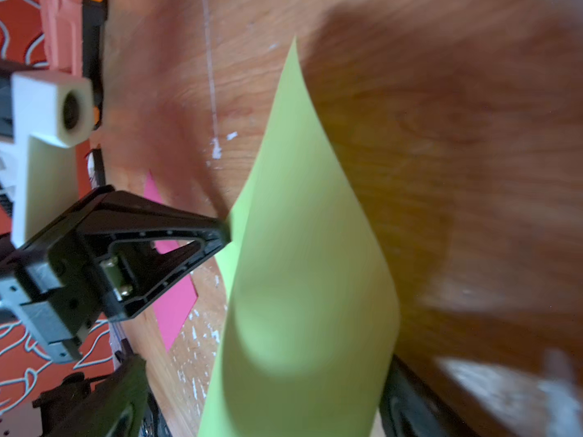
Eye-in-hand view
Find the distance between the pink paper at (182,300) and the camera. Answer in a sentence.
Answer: From the viewpoint of this photo, the pink paper is 26.6 cm away.
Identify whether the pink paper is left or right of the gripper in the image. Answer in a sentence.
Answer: Relative to the gripper, the pink paper is on the left.
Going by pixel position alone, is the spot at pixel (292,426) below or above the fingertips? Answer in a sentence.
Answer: The spot at pixel (292,426) appears below the fingertips in the photo.
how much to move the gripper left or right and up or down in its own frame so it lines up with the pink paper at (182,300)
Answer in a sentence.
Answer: In the gripper's own frame, pointing the fingers straight at the pink paper at (182,300) calls for a shift of 7.8 cm left and 10.3 cm down.
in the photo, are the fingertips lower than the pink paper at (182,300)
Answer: Yes.
